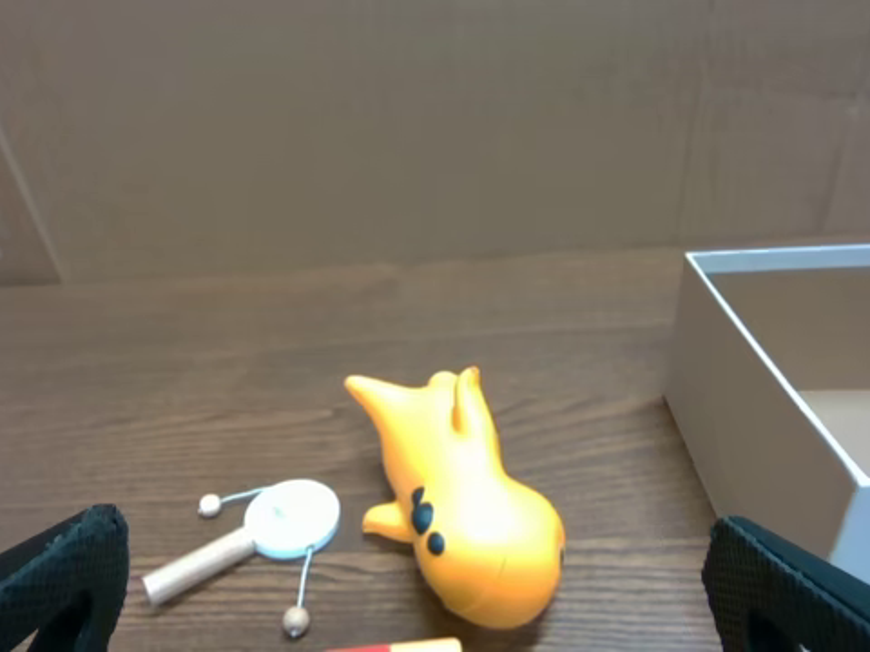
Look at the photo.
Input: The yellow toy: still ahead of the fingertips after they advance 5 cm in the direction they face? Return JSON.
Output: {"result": true}
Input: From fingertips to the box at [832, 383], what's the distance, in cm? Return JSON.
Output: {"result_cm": 38.0}
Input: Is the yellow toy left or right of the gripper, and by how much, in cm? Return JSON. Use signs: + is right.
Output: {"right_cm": 2.3}
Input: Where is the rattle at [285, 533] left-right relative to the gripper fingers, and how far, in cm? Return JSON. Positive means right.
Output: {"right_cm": -7.0}
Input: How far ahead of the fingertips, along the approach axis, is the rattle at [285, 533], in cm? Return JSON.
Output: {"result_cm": 15.5}
